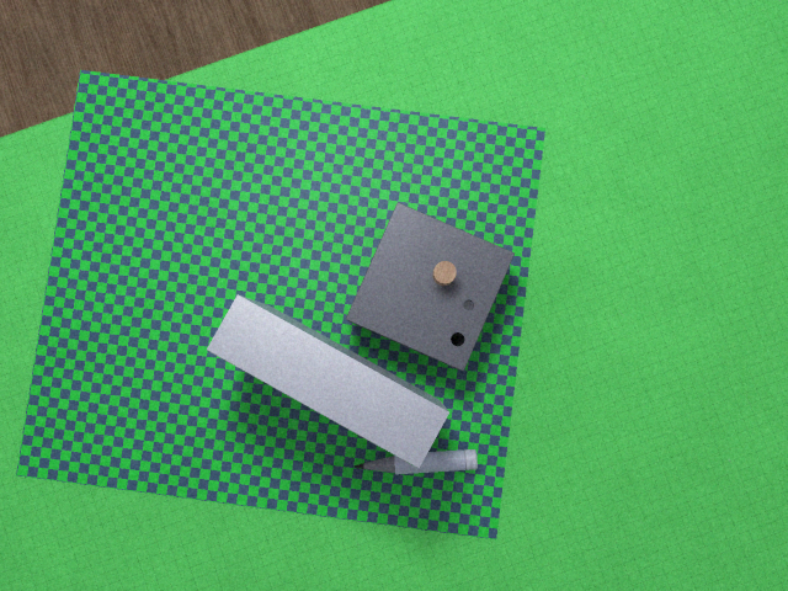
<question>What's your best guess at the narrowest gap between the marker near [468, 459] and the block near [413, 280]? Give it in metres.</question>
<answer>0.068</answer>
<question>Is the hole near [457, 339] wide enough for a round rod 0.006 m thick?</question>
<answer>Yes</answer>
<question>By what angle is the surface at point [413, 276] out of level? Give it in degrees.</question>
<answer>0</answer>
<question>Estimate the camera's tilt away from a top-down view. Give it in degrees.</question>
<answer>4</answer>
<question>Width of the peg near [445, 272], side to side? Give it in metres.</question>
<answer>0.017</answer>
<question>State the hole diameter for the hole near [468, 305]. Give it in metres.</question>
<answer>0.008</answer>
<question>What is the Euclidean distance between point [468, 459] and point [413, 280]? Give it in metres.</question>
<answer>0.162</answer>
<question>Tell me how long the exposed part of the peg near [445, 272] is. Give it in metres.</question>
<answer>0.024</answer>
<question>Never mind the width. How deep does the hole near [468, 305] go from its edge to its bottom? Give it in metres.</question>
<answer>0.005</answer>
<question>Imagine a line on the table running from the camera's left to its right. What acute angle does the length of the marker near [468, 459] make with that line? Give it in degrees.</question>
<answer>4</answer>
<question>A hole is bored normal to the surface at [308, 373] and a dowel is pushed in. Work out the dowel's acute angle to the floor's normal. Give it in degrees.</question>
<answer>0</answer>
